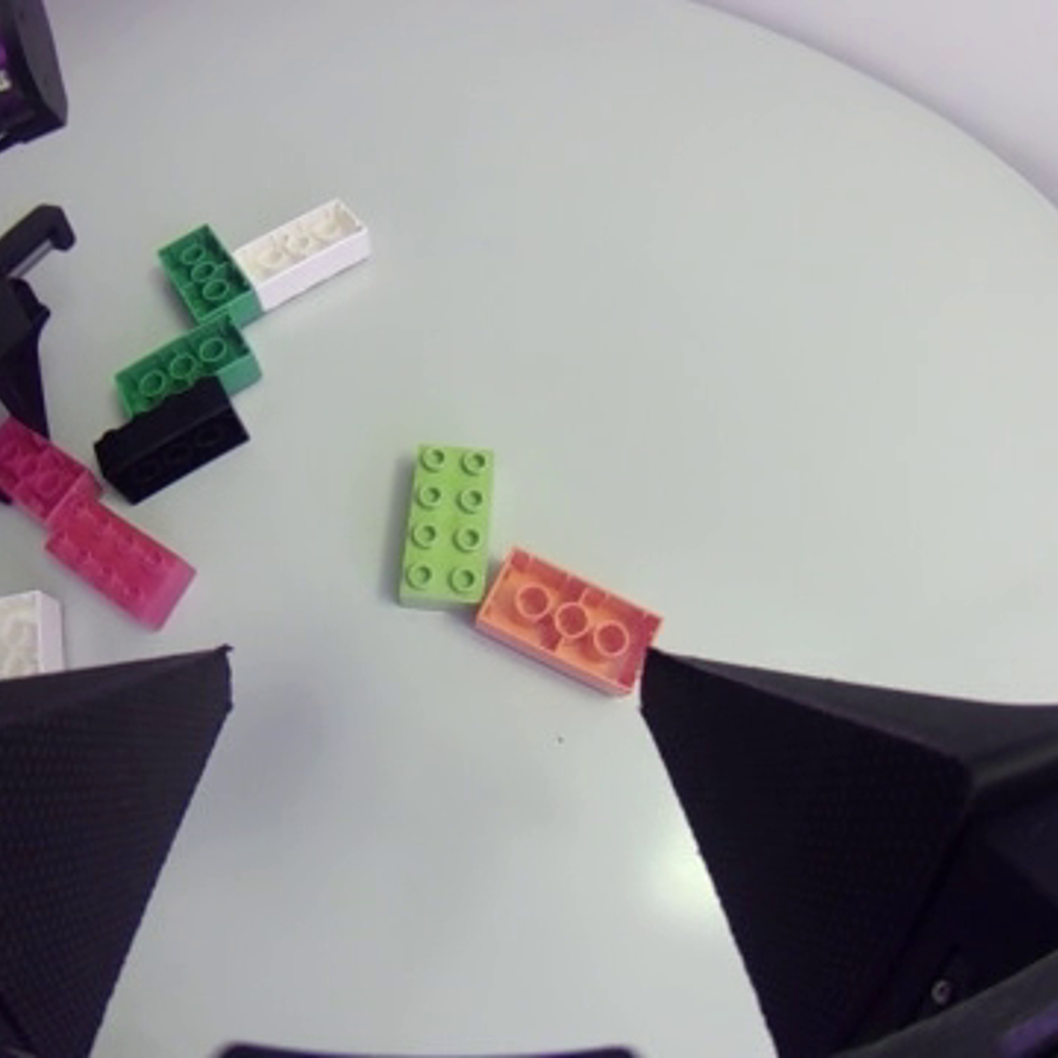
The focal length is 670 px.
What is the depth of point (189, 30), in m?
0.460
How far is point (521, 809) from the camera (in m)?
0.229
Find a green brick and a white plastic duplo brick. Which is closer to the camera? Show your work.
Green brick: at (454, 474), depth ≈ 26.2 cm
White plastic duplo brick: at (315, 245), depth ≈ 32.1 cm
Compare the depths: 26.2 < 32.1
Answer: green brick
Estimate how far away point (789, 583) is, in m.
0.261
